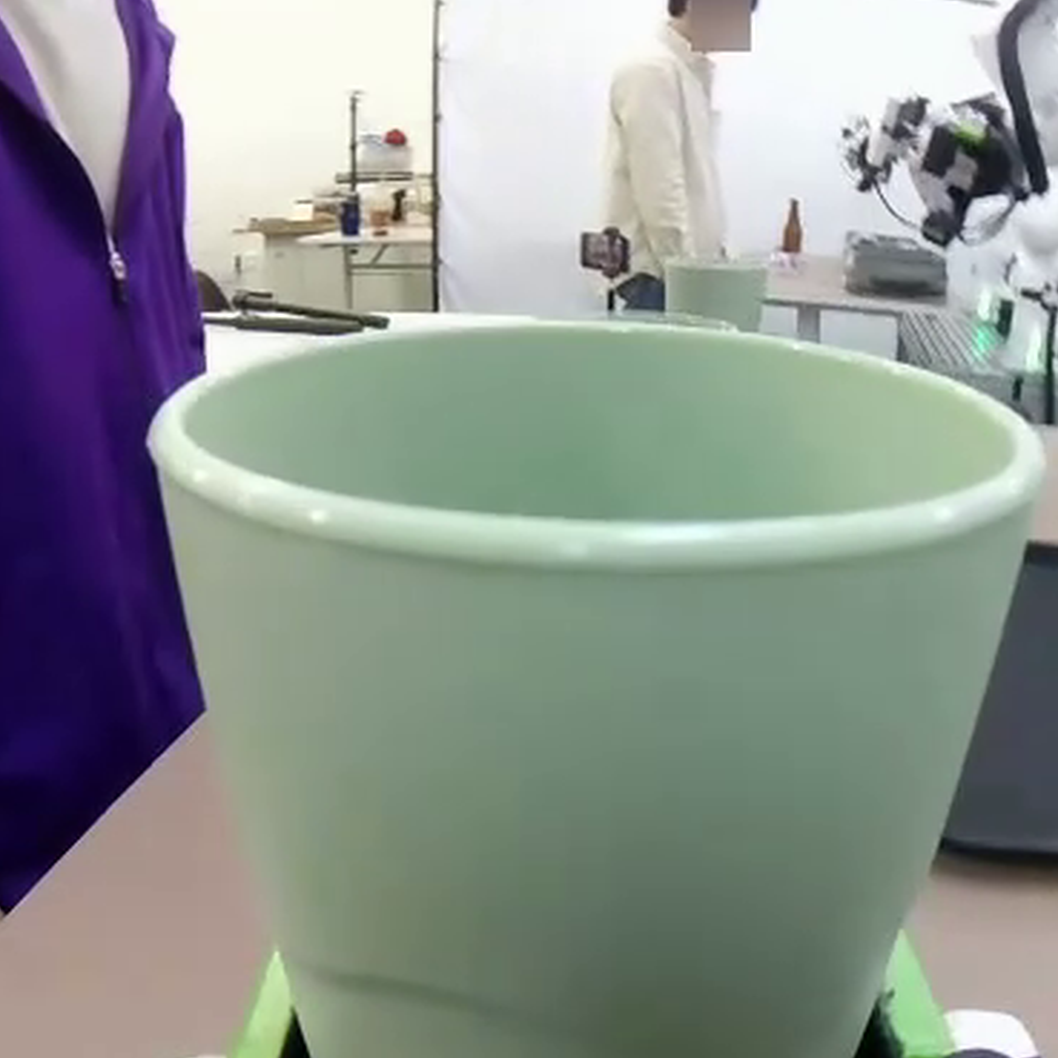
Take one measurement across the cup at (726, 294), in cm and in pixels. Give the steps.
Physical size ~ 8.1 cm
Endpoints: (667, 291), (765, 297)
Apparent size = sqrt((765 - 667)**2 + (297 - 291)**2) = 98 px
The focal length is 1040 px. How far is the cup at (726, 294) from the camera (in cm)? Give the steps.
Depth = focal length * physical size / apparent size = 1040 * 8.1 / 98 = 86.0 cm
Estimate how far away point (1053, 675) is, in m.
0.504
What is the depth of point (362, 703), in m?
0.066
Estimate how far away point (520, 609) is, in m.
0.060
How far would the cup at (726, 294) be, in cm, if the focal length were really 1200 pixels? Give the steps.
Depth = focal length * physical size / apparent size = 1200 * 8.1 / 98 = 99.2 cm
